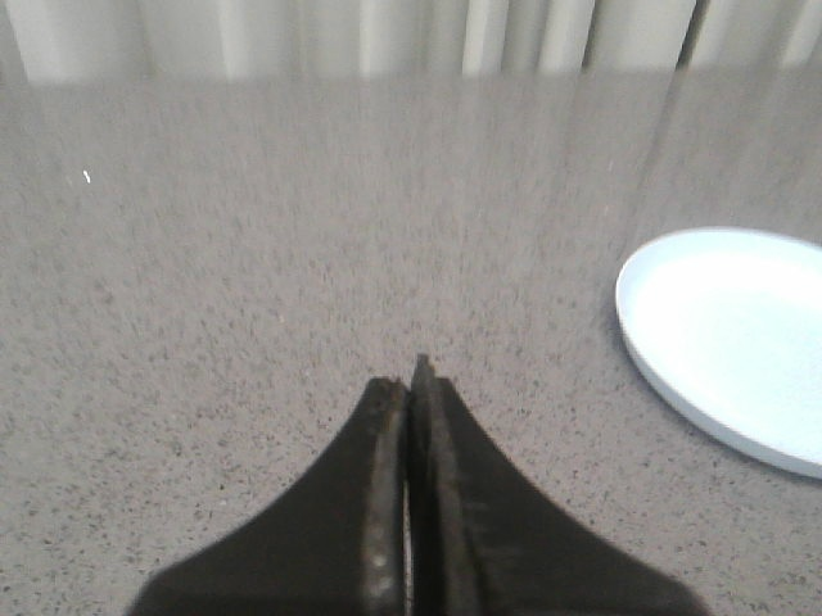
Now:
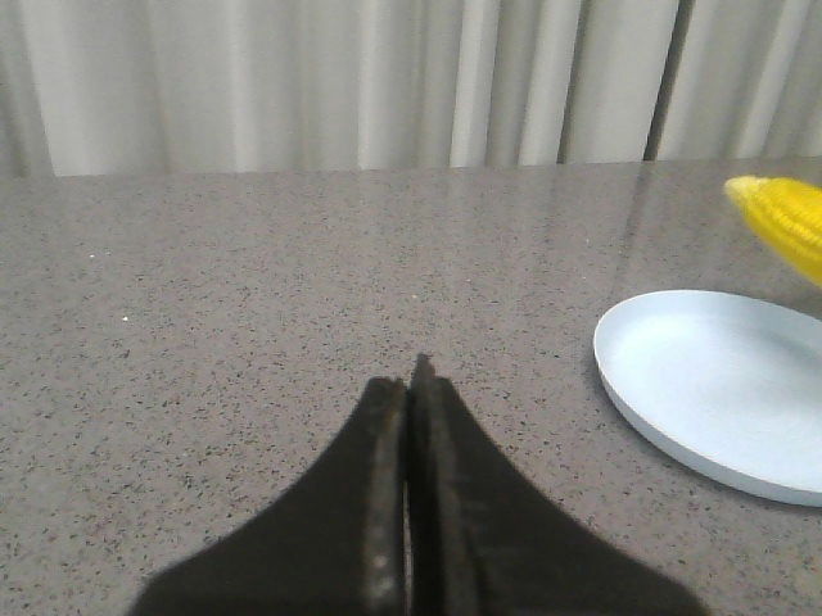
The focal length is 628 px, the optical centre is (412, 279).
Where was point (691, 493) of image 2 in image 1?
[715, 465]
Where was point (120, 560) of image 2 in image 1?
[105, 537]
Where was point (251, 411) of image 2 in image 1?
[244, 367]
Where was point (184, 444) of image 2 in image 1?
[173, 405]
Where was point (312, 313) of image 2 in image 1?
[310, 251]
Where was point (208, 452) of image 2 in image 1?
[199, 414]
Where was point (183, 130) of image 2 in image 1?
[165, 29]
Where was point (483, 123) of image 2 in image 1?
[500, 23]
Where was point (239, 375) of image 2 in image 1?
[231, 325]
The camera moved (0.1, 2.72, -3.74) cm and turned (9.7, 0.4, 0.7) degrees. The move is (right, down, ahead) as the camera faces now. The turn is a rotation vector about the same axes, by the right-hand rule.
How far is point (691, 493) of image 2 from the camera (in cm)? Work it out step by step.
Same point in image 1: (715, 465)
Lens distortion: small
Corrected for the turn = (715, 465) rotated by (-9.7, -0.4, -0.7) degrees = (733, 583)
Shift in y = 583 - 493 = 90 px
Pixels from centre = 583 - 279 = 304 px
Depth = (focal length · move down - pixels from centre · move ahead) / shift = (628 · 2.72 - 304 · (-3.74)) / 90 = (1708.16 - (-1136.96)) / 90 = 2845.12 / 90 = 31.6 cm
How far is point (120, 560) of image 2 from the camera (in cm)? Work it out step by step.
Same point in image 1: (105, 537)
Lens distortion: small
Corrected for the turn = (105, 537) rotated by (-9.7, -0.4, -0.7) degrees = (75, 678)
Shift in y = 678 - 560 = 118 px
Pixels from centre = 678 - 279 = 399 px
Depth = (focal length · move down - pixels from centre · move ahead) / shift = (628 · 2.72 - 399 · (-3.74)) / 118 = (1708.16 - (-1492.26)) / 118 = 3200.42 / 118 = 27.1 cm
